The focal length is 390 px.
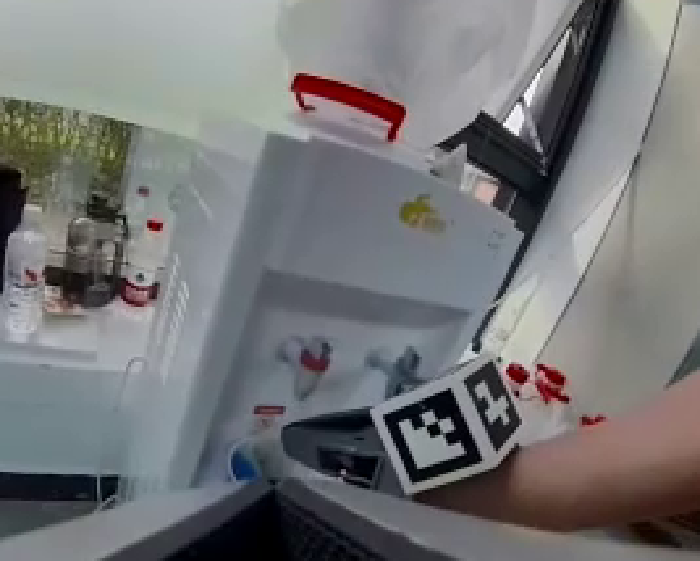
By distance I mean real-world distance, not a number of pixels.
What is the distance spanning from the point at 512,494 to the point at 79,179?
100.5 centimetres

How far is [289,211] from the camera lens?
27.6 centimetres

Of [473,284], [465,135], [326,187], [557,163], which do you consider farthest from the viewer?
[557,163]

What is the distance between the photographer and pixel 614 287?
123.6 centimetres

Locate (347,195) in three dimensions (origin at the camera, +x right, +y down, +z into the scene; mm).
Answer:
(-1, -63, 291)

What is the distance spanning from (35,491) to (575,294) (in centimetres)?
165.1

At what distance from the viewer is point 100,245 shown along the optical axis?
2.291 ft

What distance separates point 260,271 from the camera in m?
0.29

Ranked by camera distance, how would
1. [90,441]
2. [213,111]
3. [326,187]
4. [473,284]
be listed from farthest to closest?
[213,111]
[90,441]
[473,284]
[326,187]

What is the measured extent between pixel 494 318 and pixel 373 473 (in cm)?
138.9

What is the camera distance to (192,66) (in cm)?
76.7

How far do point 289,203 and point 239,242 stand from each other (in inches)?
1.78

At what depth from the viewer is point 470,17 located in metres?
0.31

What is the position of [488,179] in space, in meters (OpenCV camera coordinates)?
(0.550, -0.394, 1.534)

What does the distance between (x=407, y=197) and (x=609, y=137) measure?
4.594 ft

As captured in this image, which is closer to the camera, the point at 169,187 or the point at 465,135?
the point at 169,187

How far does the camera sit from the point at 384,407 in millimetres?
265

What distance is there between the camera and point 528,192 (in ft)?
4.84

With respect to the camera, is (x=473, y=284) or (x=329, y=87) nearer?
(x=329, y=87)

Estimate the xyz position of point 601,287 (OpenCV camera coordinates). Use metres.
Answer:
(0.855, 0.018, 1.273)

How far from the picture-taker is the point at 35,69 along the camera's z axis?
1.951ft

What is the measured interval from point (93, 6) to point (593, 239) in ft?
5.18

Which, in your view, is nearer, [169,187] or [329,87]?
[329,87]
